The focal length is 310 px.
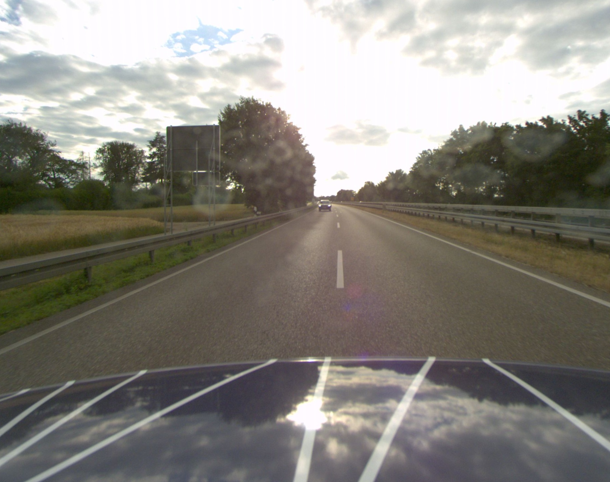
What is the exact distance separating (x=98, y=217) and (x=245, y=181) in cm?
1287

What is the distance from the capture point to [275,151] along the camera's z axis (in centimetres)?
3020

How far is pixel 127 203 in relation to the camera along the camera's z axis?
51408mm

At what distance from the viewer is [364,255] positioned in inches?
355

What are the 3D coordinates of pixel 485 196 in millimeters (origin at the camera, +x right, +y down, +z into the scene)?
(23965, -5862, 38539)

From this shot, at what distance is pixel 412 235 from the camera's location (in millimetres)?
13461

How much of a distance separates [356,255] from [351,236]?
462cm

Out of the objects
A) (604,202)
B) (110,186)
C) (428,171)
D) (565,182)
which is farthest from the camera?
(428,171)

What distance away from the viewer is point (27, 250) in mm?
14693

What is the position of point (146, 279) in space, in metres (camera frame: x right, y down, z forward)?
(-3.45, 0.81, 7.21)

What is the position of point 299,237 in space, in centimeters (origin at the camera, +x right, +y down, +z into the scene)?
(-20, -19, 1394)

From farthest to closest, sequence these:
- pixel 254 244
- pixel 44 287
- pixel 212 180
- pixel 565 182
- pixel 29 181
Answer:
pixel 29 181
pixel 565 182
pixel 212 180
pixel 254 244
pixel 44 287

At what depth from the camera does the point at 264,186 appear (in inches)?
1177

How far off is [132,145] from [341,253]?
254 feet

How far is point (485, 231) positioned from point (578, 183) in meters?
15.7

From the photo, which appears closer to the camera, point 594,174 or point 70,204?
point 594,174

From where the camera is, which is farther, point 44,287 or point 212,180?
point 212,180

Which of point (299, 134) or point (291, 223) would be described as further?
point (299, 134)

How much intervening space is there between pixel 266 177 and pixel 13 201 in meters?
26.4

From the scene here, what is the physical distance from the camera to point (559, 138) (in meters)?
23.1

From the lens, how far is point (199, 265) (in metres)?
8.68

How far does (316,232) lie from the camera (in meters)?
15.7

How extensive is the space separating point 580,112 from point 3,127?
2214 inches
